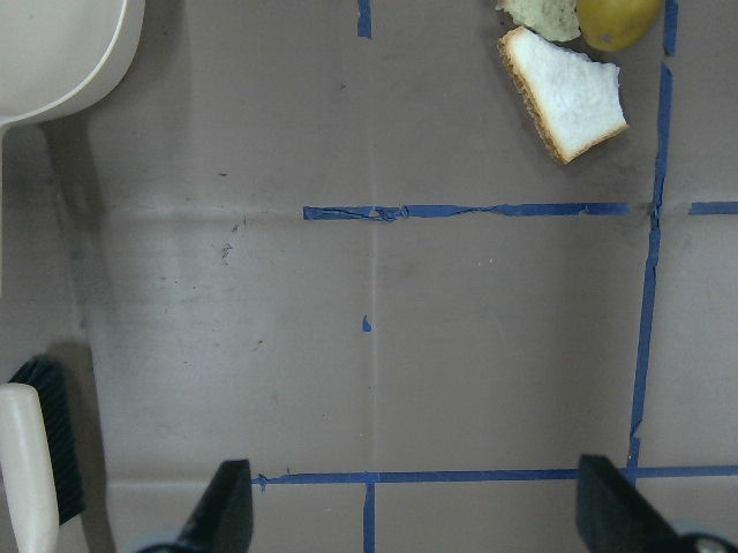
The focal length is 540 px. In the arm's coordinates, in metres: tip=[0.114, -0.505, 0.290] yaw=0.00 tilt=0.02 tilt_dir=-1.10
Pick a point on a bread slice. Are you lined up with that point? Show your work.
Bread slice: at (567, 89)
Spot straight below the gripper: (383, 300)
Offset right in the picture: about 0.142 m
Offset up in the picture: about 0.165 m
Picture right, in the arm's axes = (cos(yaw), sin(yaw)) = (cos(0.00), sin(0.00)) = (1.000, 0.000)
Picture up, in the arm's axes = (-sin(yaw), cos(yaw)) = (0.000, 1.000)
Move = offset right * picture right + offset up * picture up = 0.142 * (1.000, 0.000) + 0.165 * (0.000, 1.000) = (0.142, 0.165) m
Goal = tip + move = (0.114, -0.505) + (0.142, 0.165) = (0.256, -0.340) m
Length of the move = sqrt(0.142^2 + 0.165^2) = 0.218 m
Lined up (within 0.02 m)? 0.218 >= 0.02, so no
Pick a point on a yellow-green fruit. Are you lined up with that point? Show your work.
Yellow-green fruit: at (614, 23)
Spot straight below the gripper: (383, 300)
Offset right in the picture: about 0.159 m
Offset up in the picture: about 0.201 m
Picture right, in the arm's axes = (cos(yaw), sin(yaw)) = (cos(0.00), sin(0.00)) = (1.000, 0.000)
Picture up, in the arm's axes = (-sin(yaw), cos(yaw)) = (0.000, 1.000)
Move = offset right * picture right + offset up * picture up = 0.159 * (1.000, 0.000) + 0.201 * (0.000, 1.000) = (0.159, 0.201) m
Goal = tip + move = (0.114, -0.505) + (0.159, 0.201) = (0.273, -0.304) m
Length of the move = sqrt(0.159^2 + 0.201^2) = 0.256 m
Lined up (within 0.02 m)? 0.256 >= 0.02, so no
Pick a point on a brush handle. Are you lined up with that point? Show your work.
Brush handle: at (24, 446)
Spot straight below the gripper: (383, 300)
Offset right in the picture: about -0.285 m
Offset up in the picture: about -0.102 m
Picture right, in the arm's axes = (cos(yaw), sin(yaw)) = (cos(0.00), sin(0.00)) = (1.000, 0.000)
Picture up, in the arm's axes = (-sin(yaw), cos(yaw)) = (0.000, 1.000)
Move = offset right * picture right + offset up * picture up = -0.285 * (1.000, 0.000) + (-0.102) * (0.000, 1.000) = (-0.285, -0.102) m
Goal = tip + move = (0.114, -0.505) + (-0.285, -0.102) = (-0.171, -0.607) m
Length of the move = sqrt((-0.285)^2 + (-0.102)^2) = 0.303 m
Lined up (within 0.02 m)? 0.303 >= 0.02, so no
